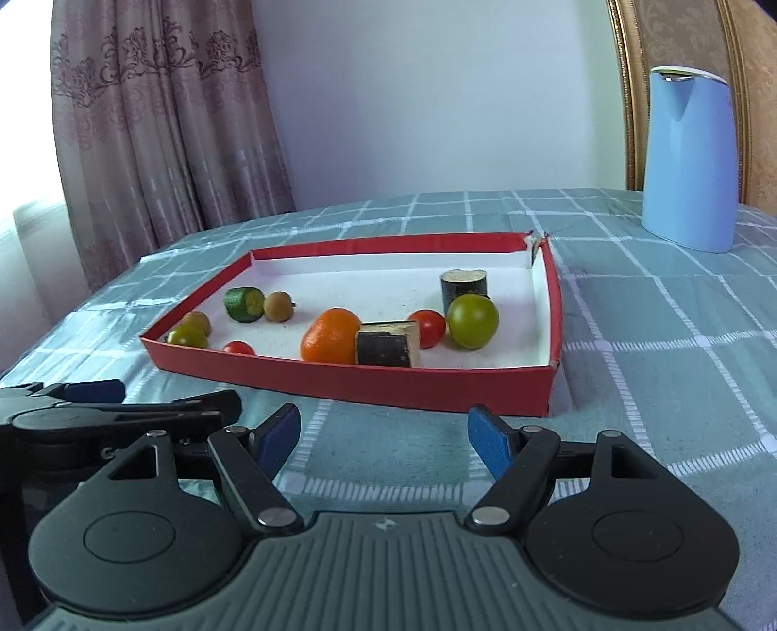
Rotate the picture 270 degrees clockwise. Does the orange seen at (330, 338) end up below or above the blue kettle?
below

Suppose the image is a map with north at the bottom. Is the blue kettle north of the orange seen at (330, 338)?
no

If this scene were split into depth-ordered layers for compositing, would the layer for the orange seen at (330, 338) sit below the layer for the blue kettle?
no

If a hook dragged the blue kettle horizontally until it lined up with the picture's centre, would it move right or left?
left

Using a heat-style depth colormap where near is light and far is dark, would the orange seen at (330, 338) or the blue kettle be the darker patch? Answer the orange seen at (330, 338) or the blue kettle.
the blue kettle

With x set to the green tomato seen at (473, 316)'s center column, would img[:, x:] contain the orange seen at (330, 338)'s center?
no

